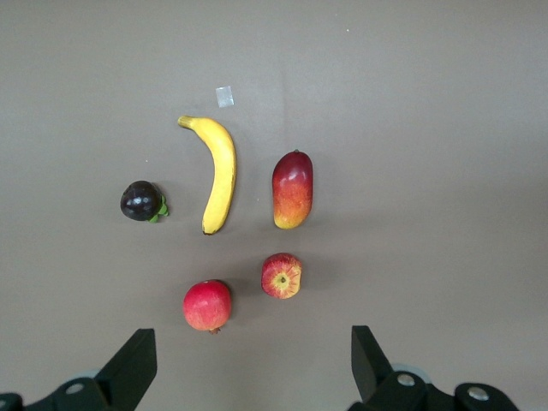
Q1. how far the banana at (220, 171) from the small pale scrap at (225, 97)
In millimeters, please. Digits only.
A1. 120

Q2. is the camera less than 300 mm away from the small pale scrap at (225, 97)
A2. no

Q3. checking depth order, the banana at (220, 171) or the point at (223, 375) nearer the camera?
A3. banana at (220, 171)

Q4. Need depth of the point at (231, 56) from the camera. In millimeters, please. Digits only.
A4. 510

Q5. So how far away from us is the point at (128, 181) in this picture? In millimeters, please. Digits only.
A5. 542

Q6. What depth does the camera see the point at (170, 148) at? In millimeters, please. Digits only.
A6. 534

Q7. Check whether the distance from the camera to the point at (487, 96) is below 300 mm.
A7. no

